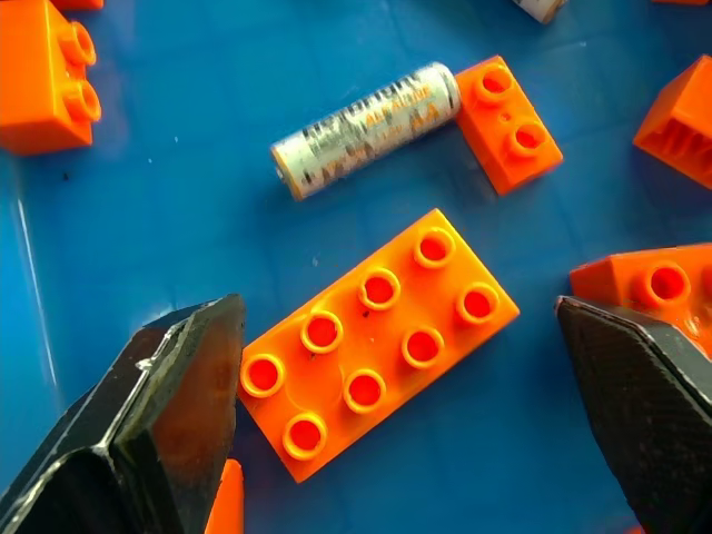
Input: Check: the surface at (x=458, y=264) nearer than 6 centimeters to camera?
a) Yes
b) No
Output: b
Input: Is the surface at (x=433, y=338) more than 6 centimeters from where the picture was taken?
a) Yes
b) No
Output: a
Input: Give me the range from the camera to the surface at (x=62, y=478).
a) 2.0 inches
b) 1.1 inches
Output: a
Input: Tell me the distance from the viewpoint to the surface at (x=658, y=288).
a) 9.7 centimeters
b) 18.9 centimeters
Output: a
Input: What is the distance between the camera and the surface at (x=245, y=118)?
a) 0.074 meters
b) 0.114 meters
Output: b
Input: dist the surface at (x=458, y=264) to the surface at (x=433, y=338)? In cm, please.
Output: 1.8 centimeters
